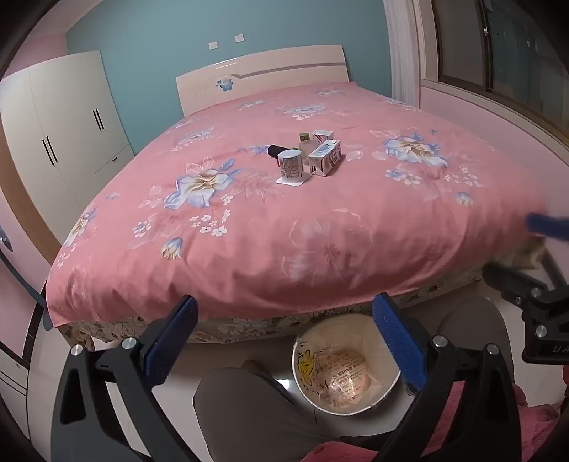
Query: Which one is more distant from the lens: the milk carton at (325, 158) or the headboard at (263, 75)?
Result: It's the headboard.
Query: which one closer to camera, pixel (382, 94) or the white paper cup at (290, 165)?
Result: The white paper cup at (290, 165), I think.
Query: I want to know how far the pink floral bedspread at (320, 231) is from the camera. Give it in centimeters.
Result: Somewhere near 35.5 centimeters.
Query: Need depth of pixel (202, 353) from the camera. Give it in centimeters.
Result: 72.3 centimeters.
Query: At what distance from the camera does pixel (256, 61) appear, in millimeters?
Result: 1658 millimeters from the camera.
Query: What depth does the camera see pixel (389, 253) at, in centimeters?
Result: Estimated at 34.9 centimeters.
